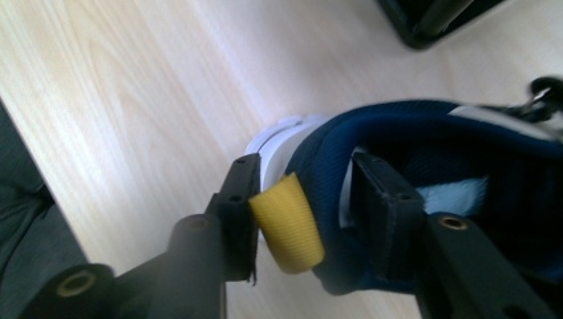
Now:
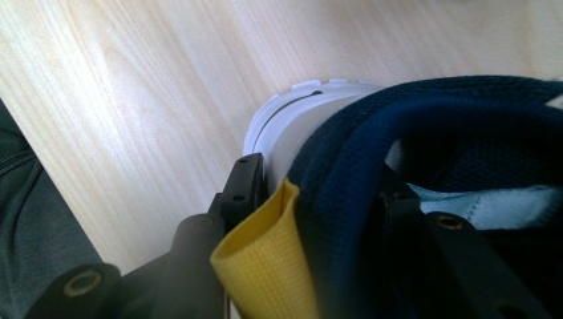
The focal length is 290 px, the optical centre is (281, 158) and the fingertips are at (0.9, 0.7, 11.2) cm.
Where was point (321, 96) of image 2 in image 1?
[302, 126]
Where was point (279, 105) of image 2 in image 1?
[268, 135]
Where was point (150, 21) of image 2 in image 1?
[161, 76]
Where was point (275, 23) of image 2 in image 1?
[263, 75]
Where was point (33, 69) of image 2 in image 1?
[58, 117]
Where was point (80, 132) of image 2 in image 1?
[93, 167]
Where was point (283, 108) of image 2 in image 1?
[272, 137]
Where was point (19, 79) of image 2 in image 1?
[44, 125]
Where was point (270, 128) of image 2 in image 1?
[263, 152]
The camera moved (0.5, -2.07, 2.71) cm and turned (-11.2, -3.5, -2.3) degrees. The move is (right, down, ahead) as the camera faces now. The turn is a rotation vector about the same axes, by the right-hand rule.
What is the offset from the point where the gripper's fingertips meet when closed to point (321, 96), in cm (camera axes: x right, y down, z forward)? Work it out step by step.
Same point in image 1: (302, 126)
Lens distortion: small
Corrected for the turn = (302, 126) rotated by (11.2, 3.5, 2.3) degrees = (324, 67)
Shift in y = 67 - 96 = -29 px
Pixels from centre = 67 - 158 = -91 px
Depth = (focal length * move down - pixels from centre * move ahead) / shift = (290 * (-2.07) - (-91) * 2.71) / (-29) = (-600.3 - (-246.61)) / (-29) = -353.69 / (-29) = 12.2 cm
Right of the camera = (x - centre x) * depth / focal length = (321 - 281) * 12.2 / 290 = 1.7 cm
Down from the camera = (y - centre y) * depth / focal length = (96 - 158) * 12.2 / 290 = -2.6 cm
From the fingertips = (right, down, depth) - fingertips = (1.7, -2.6, 12.2) - (0.9, 0.7, 11.2) = (0.8, -3.3, 1.0) cm
Would closing now pinch that exact spot? no
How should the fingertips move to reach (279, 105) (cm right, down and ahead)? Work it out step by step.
Same point in image 1: (268, 135)
Lens distortion: small
Corrected for the turn = (268, 135) rotated by (11.2, 3.5, 2.3) degrees = (288, 76)
Shift in y = 76 - 105 = -29 px
Pixels from centre = 76 - 158 = -82 px
Depth = (focal length * move down - pixels from centre * move ahead) / shift = (290 * (-2.07) - (-82) * 2.71) / (-29) = (-600.3 - (-222.22)) / (-29) = -378.08 / (-29) = 13.0 cm
Right of the camera = (x - centre x) * depth / focal length = (279 - 281) * 13.0 / 290 = -0.1 cm
Down from the camera = (y - centre y) * depth / focal length = (105 - 158) * 13.0 / 290 = -2.4 cm
From the fingertips = (right, down, depth) - fingertips = (-0.1, -2.4, 13.0) - (0.9, 0.7, 11.2) = (-1.0, -3.1, 1.8) cm
Would closing now pinch that exact spot? no
